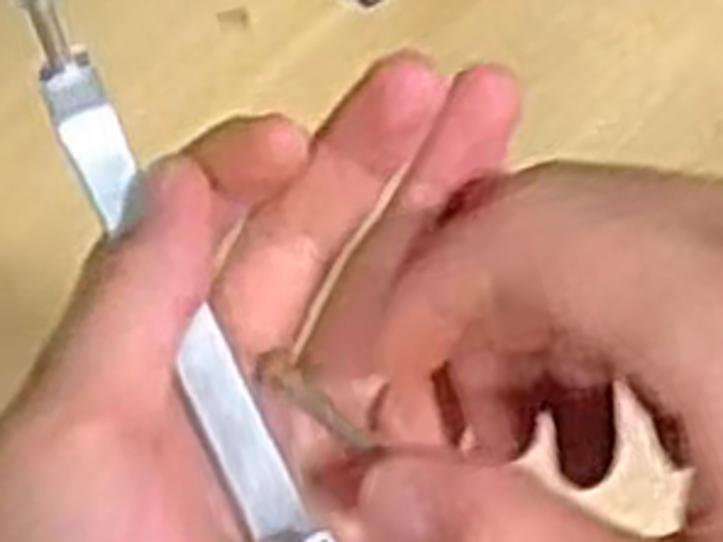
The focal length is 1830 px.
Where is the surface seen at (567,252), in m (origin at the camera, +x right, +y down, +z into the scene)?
(0.030, -0.003, 0.265)

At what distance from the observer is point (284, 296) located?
1.095 ft

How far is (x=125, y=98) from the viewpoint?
0.749 m

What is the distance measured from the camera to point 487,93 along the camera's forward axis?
1.068 ft

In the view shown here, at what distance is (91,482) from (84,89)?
0.261ft

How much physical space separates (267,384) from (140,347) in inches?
1.33

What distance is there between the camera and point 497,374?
0.314 metres

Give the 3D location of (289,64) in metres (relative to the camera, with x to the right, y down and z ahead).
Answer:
(-0.030, -0.086, 0.760)

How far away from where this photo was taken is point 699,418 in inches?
10.19

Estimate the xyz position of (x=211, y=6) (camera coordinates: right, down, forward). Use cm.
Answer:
(-6.4, -11.3, 77.4)

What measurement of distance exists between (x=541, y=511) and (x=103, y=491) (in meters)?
0.067

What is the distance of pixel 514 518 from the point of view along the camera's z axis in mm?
281

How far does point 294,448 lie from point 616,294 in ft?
0.276

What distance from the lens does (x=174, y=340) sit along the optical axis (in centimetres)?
30.8

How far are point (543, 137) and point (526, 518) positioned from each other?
47.4 centimetres

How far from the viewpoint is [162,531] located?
28.7 cm

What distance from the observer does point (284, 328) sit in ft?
1.096
